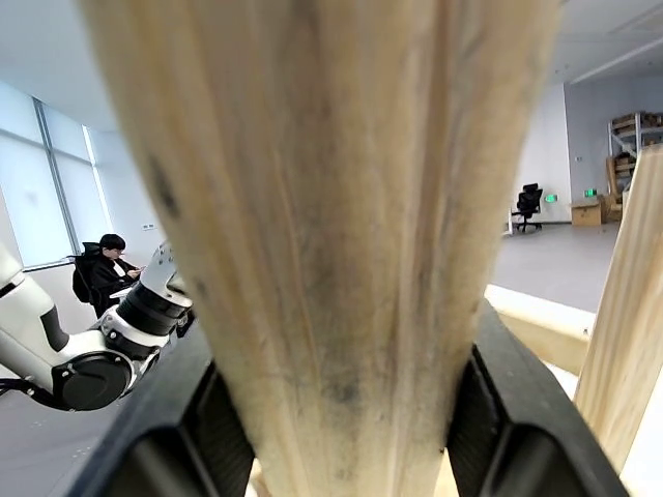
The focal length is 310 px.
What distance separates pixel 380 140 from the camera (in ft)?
0.14

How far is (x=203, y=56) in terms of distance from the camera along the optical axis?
0.120ft

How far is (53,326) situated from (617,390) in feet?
1.47

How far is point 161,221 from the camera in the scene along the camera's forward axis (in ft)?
0.15

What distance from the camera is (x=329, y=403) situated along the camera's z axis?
6.2 centimetres

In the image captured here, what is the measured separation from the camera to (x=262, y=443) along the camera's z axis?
0.07 meters

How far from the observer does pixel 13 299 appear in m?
0.29

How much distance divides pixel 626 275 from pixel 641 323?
0.074 ft

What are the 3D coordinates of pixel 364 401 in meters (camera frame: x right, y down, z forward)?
(0.004, 0.027, 0.062)

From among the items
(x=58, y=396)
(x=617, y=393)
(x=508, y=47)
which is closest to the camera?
(x=508, y=47)

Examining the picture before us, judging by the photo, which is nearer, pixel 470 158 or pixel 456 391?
pixel 470 158

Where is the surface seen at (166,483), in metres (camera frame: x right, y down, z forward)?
(-0.030, 0.037, 0.054)

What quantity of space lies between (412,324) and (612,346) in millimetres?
153

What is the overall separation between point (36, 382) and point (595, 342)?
18.16 inches

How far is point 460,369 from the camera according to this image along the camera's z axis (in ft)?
0.20

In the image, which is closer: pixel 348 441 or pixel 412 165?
pixel 412 165

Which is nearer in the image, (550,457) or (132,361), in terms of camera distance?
(550,457)

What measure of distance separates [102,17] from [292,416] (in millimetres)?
68

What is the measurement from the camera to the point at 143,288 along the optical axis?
345 millimetres

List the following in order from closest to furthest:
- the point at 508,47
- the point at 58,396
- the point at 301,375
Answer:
the point at 508,47
the point at 301,375
the point at 58,396

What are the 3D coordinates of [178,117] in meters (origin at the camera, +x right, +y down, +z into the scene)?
(-0.020, -0.018, 0.039)

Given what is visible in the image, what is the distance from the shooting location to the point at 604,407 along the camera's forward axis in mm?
156
